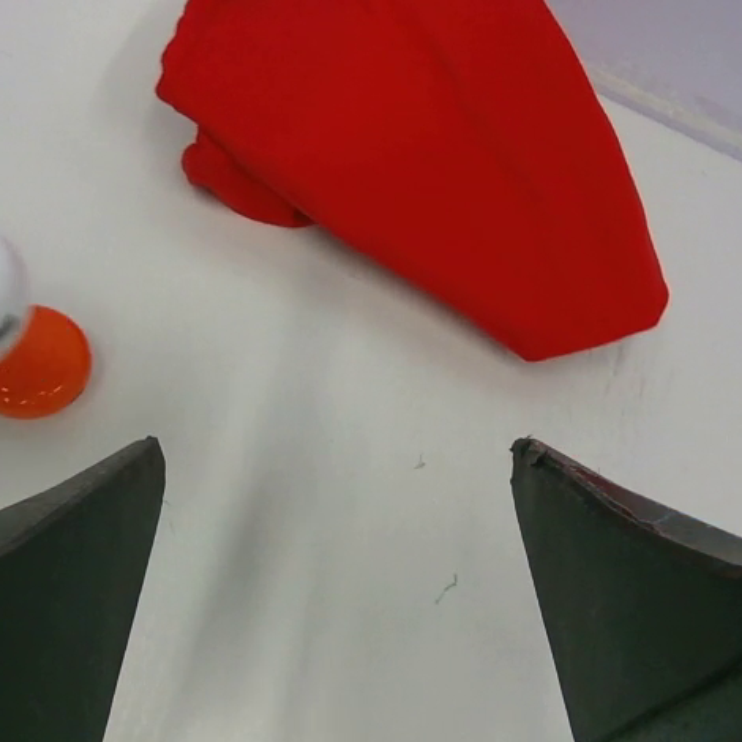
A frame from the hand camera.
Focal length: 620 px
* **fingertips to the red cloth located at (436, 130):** 213 millimeters.
